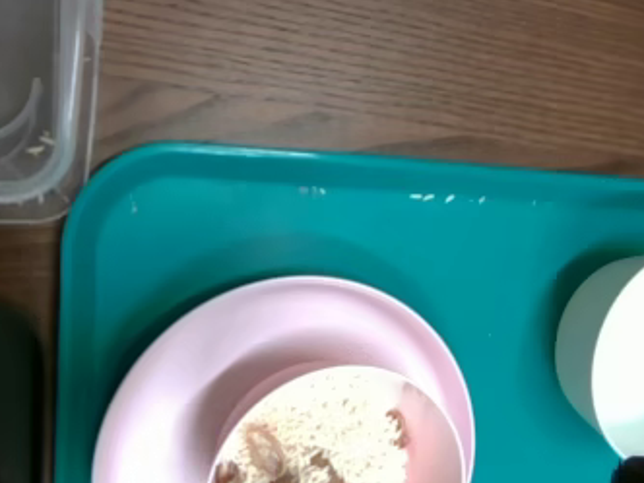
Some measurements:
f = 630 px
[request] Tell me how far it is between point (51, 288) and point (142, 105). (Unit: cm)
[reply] ~9.1 cm.
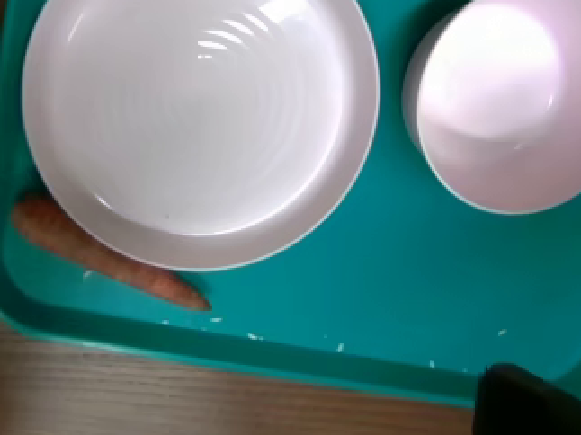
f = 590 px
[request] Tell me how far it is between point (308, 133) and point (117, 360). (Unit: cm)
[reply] ~18.2 cm.
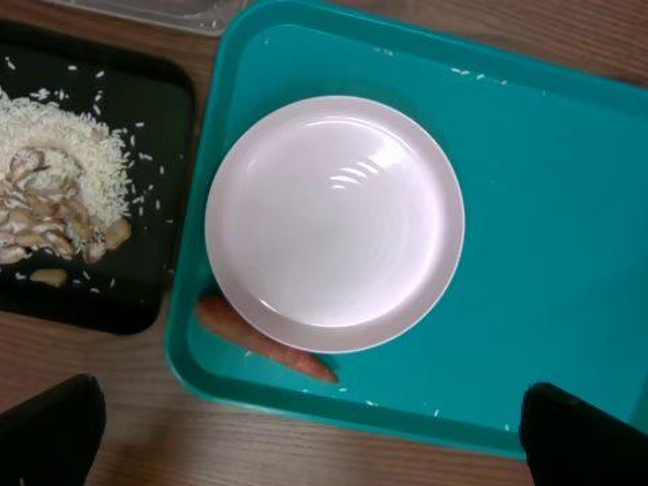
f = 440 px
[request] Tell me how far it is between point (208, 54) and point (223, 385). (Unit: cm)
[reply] ~25.2 cm.
